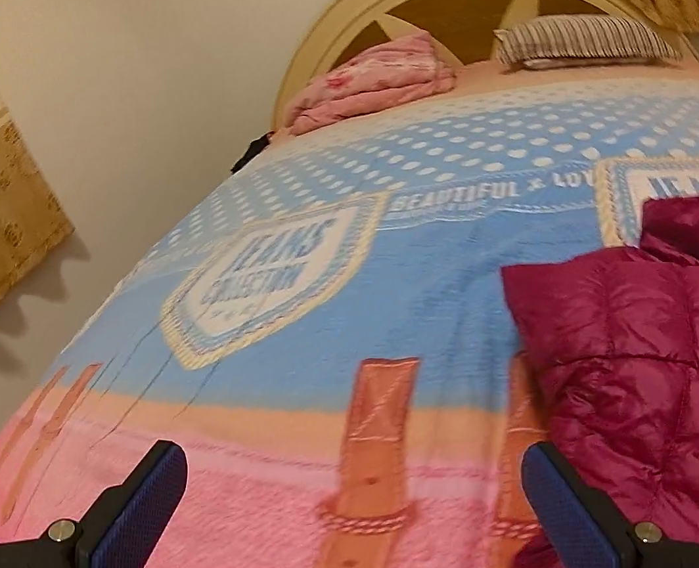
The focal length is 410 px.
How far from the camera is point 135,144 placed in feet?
5.443

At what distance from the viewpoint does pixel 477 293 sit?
33.7 centimetres

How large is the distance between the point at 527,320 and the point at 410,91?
3.535ft

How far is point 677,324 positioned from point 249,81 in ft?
6.572

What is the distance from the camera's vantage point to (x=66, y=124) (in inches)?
51.58

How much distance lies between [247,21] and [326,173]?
1360 millimetres

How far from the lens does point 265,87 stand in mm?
1761

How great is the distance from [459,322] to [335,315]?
123 millimetres

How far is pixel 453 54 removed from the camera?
1401 mm

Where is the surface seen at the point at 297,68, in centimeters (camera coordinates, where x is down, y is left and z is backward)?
(-98.0, 23.0, -163.3)

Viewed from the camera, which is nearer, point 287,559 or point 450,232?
point 287,559

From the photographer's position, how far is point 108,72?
4.887 feet

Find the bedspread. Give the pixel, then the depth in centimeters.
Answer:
(230, 532), 22.9 centimeters

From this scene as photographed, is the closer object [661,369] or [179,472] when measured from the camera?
[179,472]

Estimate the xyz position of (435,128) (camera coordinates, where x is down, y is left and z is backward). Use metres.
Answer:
(-0.330, -0.179, -0.793)

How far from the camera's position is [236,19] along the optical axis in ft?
5.177

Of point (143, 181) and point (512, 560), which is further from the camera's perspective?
point (143, 181)

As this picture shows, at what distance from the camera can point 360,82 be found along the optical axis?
1184mm
